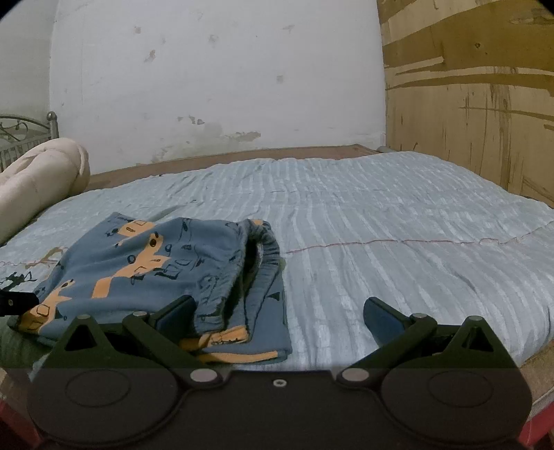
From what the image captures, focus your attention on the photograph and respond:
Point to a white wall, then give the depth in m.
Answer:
(215, 76), 1.188 m

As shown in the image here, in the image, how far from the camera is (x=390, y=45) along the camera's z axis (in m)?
1.004

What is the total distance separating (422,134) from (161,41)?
148.6 cm

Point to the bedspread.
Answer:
(398, 225)

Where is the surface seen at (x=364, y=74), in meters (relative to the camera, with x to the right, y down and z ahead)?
(0.451, -0.891, 1.154)

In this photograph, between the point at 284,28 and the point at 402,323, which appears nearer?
the point at 402,323

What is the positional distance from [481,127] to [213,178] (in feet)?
2.591

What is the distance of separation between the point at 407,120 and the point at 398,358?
4.130 feet

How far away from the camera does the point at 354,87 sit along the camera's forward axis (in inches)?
46.95

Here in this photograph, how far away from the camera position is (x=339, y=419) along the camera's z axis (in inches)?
1.62

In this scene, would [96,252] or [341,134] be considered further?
[341,134]

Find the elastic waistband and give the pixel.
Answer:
[267,249]

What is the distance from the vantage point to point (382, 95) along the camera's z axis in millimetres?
1197

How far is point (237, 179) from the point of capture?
0.457 meters

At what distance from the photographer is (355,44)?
1076 millimetres

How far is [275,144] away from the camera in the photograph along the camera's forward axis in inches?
53.22

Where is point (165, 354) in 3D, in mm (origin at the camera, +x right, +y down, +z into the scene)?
(-33, 33, 64)

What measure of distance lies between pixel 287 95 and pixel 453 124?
86.0 cm

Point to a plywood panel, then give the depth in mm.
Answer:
(478, 104), 557 mm

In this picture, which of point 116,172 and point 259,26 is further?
point 116,172

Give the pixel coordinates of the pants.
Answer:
[156, 263]

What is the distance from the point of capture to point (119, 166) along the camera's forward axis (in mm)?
1411
